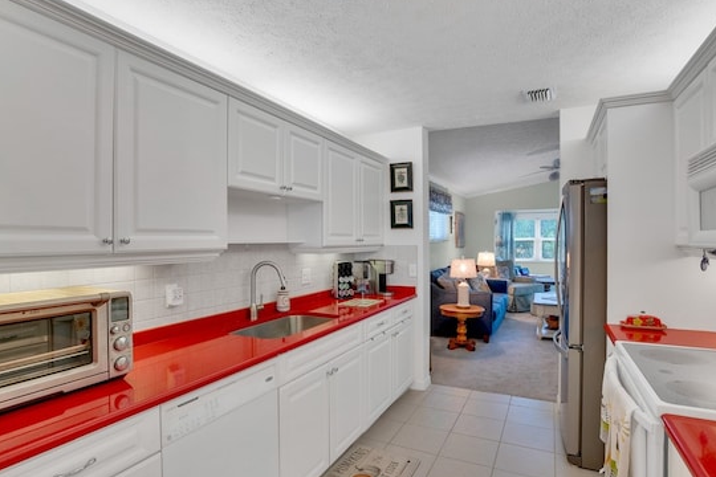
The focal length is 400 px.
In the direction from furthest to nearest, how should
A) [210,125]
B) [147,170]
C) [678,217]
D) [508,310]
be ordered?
[508,310], [678,217], [210,125], [147,170]

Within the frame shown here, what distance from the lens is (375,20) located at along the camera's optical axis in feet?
6.33

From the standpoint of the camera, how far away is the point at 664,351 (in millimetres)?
1927

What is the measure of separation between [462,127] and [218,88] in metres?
2.64

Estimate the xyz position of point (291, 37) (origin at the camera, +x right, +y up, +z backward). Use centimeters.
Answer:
(-35, 103, -207)

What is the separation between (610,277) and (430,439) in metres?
1.59

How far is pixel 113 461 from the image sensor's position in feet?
3.91

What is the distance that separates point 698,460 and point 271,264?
7.31 ft

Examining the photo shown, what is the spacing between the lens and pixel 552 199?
8875 millimetres

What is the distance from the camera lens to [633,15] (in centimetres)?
191

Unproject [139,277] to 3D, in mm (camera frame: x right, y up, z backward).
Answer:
(-1059, -190, -1912)

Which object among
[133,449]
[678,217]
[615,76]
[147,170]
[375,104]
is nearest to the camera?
[133,449]

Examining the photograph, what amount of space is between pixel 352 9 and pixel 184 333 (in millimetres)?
1823

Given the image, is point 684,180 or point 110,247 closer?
point 110,247

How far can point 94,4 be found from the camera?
5.67 ft

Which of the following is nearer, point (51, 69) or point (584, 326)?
point (51, 69)

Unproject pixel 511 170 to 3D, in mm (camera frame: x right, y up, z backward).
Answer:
(2569, 1147, -6821)

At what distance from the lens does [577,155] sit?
3162 millimetres

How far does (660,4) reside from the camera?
183 centimetres

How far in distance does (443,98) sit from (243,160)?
166 cm

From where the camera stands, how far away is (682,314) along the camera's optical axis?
2.31 metres

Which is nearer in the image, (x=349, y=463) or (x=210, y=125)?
(x=210, y=125)

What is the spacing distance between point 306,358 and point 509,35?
78.1 inches
